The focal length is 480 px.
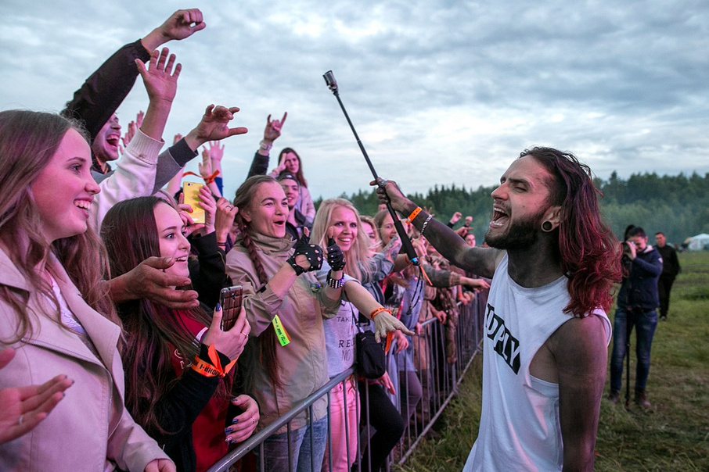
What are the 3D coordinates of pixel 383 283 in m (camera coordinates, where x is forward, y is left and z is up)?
(4.39, -0.27, -0.43)

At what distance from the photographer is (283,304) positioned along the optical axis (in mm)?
2818

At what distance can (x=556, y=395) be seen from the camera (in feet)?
6.44

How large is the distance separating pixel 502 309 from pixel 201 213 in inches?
67.2

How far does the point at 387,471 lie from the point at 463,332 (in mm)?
3253

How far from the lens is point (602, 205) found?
2.33 metres

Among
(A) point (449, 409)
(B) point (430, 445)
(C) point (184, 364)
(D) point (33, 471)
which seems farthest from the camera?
(A) point (449, 409)

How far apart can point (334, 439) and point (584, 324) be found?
1.75 meters

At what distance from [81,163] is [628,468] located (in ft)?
17.0

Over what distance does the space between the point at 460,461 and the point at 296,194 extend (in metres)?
3.00

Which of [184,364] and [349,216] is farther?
[349,216]

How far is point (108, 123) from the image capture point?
3.10 metres

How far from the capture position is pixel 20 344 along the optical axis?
1.20 meters

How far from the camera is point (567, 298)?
6.46 feet

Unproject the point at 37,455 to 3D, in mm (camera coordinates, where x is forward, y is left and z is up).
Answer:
(1183, 780, -540)

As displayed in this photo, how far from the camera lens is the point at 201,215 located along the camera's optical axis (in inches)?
108

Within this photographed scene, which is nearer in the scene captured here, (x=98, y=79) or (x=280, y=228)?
(x=98, y=79)

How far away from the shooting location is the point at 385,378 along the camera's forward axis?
3.42 meters

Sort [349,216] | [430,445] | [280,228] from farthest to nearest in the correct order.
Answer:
[430,445], [349,216], [280,228]

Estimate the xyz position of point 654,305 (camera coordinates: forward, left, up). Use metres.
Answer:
(6.51, -4.06, -0.94)

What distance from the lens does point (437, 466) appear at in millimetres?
4172

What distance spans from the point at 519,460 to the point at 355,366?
129cm
